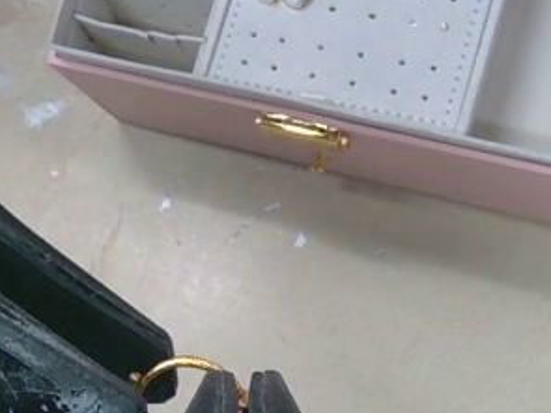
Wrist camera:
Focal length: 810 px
Of the surface at [395, 109] and the surface at [226, 251], the one farther from the camera is the surface at [226, 251].
Of the surface at [253, 240] and the surface at [234, 66], the one farther from the camera is the surface at [253, 240].
Of the surface at [92, 410] and the surface at [232, 27], the one farther from the camera is the surface at [232, 27].
